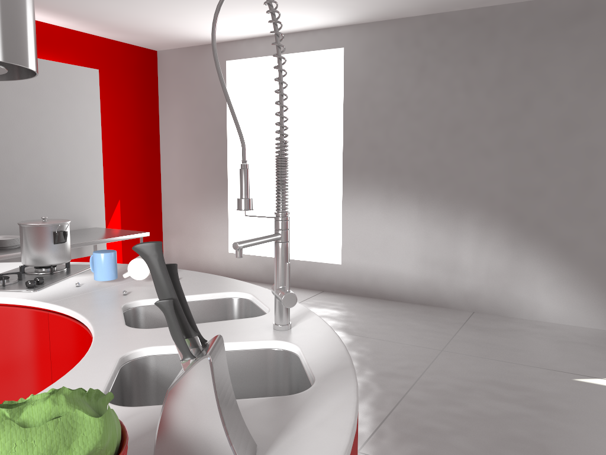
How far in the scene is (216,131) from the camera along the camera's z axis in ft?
19.2

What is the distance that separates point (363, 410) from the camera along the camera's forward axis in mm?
2817

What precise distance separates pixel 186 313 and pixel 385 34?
4531 mm

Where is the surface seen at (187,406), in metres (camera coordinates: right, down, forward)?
(-0.16, 0.25, 0.72)

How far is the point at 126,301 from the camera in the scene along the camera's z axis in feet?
5.45

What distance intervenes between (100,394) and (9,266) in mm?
1883

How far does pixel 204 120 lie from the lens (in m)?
5.91

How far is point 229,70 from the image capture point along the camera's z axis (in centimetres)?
574

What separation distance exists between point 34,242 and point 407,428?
1.92 metres

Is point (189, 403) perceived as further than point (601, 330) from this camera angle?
No

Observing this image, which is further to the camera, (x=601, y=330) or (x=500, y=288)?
(x=500, y=288)

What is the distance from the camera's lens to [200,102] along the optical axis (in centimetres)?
590

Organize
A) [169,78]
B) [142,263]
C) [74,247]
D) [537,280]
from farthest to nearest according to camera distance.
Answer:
[169,78]
[537,280]
[74,247]
[142,263]

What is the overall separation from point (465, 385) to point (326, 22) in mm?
3403

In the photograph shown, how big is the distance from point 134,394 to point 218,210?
15.7 ft

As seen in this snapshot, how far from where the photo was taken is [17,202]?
4.46 metres

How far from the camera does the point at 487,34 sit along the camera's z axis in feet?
14.3

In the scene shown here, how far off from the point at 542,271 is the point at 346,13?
2759mm

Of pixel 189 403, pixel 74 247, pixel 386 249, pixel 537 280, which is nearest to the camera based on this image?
pixel 189 403

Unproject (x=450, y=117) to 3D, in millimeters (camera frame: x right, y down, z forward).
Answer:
(1290, -959, 4585)

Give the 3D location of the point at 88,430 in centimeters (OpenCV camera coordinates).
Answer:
(-23, 22, 56)

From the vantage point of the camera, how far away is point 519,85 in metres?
4.29

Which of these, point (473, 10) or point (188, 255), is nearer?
point (473, 10)
